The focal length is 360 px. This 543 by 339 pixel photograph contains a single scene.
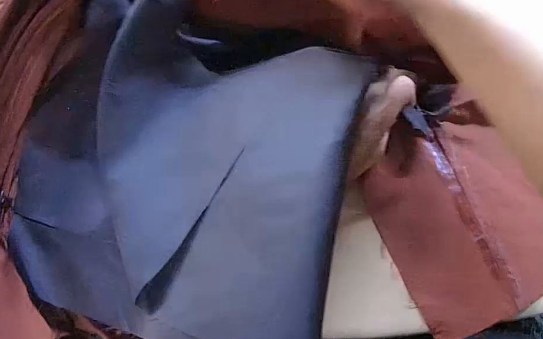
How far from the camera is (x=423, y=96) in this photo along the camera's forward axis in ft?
0.955

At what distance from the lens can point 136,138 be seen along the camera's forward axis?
301mm

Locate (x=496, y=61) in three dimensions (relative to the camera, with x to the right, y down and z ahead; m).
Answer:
(0.118, -0.060, 0.160)

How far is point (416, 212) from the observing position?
11.24 inches

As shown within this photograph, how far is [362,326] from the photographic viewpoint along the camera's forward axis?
0.920ft

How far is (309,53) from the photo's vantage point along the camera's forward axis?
11.24 inches

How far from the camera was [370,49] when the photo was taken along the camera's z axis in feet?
0.952

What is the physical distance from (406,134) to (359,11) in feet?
0.384

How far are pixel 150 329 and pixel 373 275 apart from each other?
19.4cm

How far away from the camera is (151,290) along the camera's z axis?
10.60 inches

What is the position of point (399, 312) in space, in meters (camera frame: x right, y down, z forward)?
(0.104, 0.123, 0.275)

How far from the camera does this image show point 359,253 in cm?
29.2

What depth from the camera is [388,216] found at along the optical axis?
0.957ft

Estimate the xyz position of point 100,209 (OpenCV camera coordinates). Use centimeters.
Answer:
(-15.6, 3.4, 29.8)
